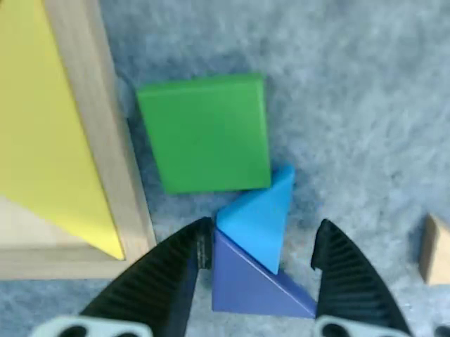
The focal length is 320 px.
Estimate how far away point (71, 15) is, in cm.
7.8
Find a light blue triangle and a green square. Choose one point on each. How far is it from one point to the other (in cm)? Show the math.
Light blue triangle: at (256, 214), depth ≈ 11.1 cm
Green square: at (204, 134), depth ≈ 9.3 cm
Gap in the image plane ≈ 3.1 cm
Depth gap = 11.1 - 9.3 = 1.8 cm
Total distance = √(gap in the image plane² + depth gap²) = √(3.1² + 1.8²) = 3.6 cm
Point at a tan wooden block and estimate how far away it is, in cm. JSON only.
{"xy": [435, 248], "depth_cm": 11.9}
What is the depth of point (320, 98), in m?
0.097
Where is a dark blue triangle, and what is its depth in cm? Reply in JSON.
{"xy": [253, 288], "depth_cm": 12.9}
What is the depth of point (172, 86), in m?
0.088
